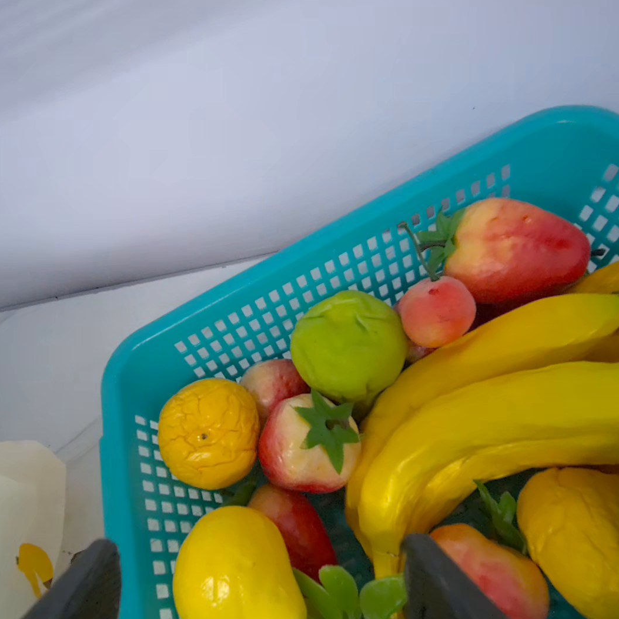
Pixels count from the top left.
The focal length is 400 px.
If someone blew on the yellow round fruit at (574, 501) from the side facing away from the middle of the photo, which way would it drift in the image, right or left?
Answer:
left
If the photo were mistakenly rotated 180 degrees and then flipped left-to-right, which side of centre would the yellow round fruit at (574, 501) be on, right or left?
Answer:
right
